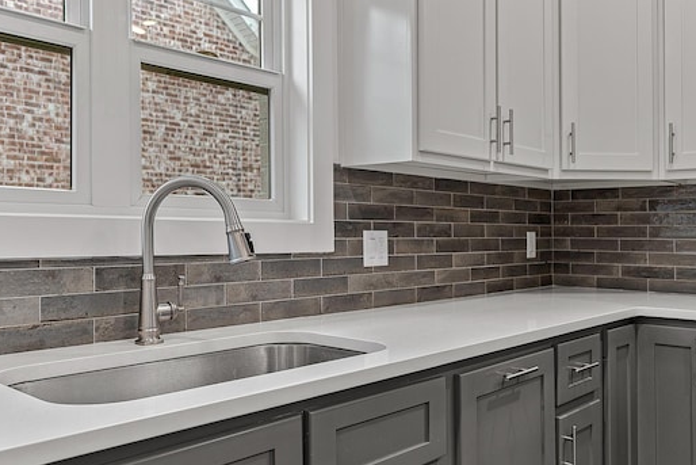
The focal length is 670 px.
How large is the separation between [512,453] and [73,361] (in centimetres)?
110

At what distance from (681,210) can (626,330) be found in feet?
2.85

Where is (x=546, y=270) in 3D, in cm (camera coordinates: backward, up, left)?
(-325, -19, -97)

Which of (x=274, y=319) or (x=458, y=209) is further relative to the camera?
(x=458, y=209)

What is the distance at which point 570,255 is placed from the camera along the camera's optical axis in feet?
10.6

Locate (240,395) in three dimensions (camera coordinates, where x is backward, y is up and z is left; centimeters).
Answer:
(-111, -27, 18)

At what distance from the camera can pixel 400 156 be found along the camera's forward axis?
206 cm

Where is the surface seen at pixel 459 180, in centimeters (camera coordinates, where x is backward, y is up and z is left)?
(-269, 21, -45)

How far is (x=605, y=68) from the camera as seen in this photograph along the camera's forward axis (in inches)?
104

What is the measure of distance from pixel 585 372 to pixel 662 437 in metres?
0.49

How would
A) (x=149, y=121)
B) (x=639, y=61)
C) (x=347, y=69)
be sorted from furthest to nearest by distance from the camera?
(x=639, y=61), (x=347, y=69), (x=149, y=121)

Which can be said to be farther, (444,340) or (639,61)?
(639,61)

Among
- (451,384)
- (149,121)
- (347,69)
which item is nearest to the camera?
(451,384)

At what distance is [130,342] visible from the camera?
1662 mm

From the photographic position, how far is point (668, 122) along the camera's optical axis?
262cm

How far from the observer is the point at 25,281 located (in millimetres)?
1530

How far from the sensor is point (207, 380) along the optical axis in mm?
1657

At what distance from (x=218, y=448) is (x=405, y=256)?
1458 mm

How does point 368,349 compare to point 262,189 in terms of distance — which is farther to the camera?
point 262,189

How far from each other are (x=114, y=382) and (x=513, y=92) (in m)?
1.65

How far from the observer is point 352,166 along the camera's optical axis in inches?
87.1

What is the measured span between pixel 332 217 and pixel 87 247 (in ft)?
2.64

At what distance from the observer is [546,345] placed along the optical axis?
1.89 meters
